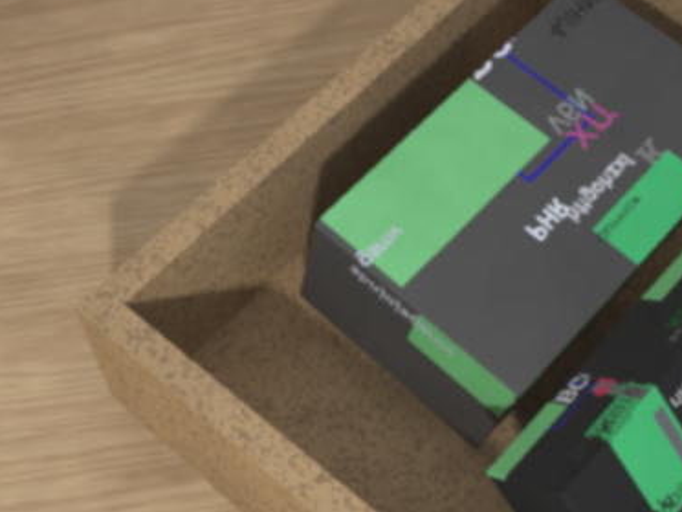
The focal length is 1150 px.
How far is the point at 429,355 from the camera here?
0.451 m

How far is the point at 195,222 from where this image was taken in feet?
1.518

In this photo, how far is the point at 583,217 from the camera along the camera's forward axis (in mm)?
459

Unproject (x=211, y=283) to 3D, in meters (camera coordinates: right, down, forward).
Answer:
(-0.055, 0.012, 0.488)

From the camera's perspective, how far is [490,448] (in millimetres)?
482

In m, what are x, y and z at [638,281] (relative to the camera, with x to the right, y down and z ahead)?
(0.128, 0.011, 0.525)

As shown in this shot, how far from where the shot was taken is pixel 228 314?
1.694 feet

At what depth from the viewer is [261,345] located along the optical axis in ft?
1.682

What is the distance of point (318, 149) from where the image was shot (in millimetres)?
497

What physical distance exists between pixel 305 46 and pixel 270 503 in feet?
0.916

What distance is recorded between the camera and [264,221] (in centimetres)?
49.5

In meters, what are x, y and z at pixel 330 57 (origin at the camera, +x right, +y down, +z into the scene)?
(-0.005, -0.105, 0.614)

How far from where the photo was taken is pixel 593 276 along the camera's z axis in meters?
0.448
